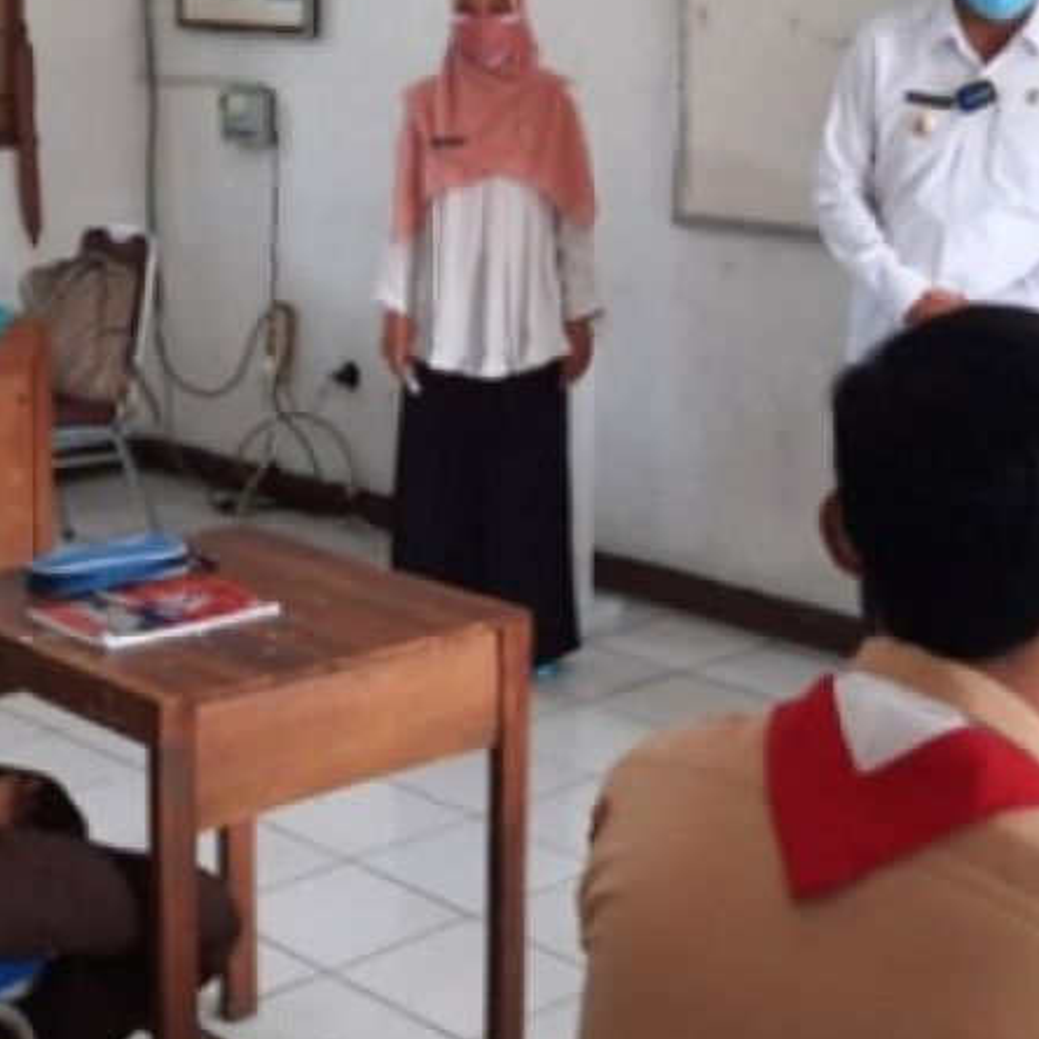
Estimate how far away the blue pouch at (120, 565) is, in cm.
268.9
